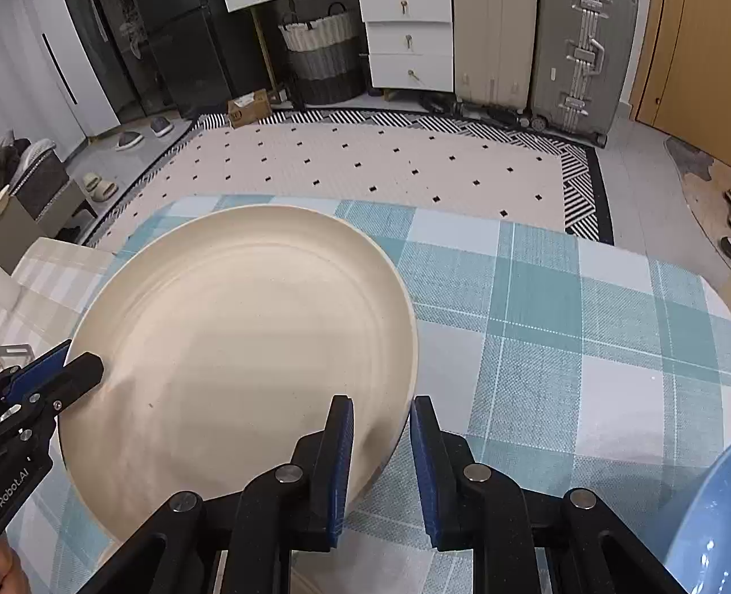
<question>distance the spot at pixel 258,108 and the spot at pixel 538,88
Measure in inches. A rough figure will do. Leave out the unit.</question>
<answer>56</answer>
<question>What is the depth value of the spot at pixel 84,380, in inches? A rough figure will do. Leave out the unit.</question>
<answer>6</answer>
<question>Which lies at a shorter distance from the camera: the spot at pixel 488,379 or the spot at pixel 538,88?</question>
<answer>spot at pixel 488,379</answer>
<question>Which is closer to where the photo was taken from, the spot at pixel 633,130 or the spot at pixel 227,541?</question>
<answer>spot at pixel 227,541</answer>
<question>For this image, determine the depth of the spot at pixel 233,81. Measure in inches. A rough figure will do. Leave out the unit.</question>
<answer>64</answer>
<question>What's the camera depth reading for the spot at pixel 258,108, in inches? A rough figure will do. Leave out the unit.</question>
<answer>65</answer>
<question>Please determine how far apart the spot at pixel 227,541 and the spot at pixel 488,379 are. Measure in inches. A rough figure will do. Leave out the unit.</question>
<answer>8</answer>
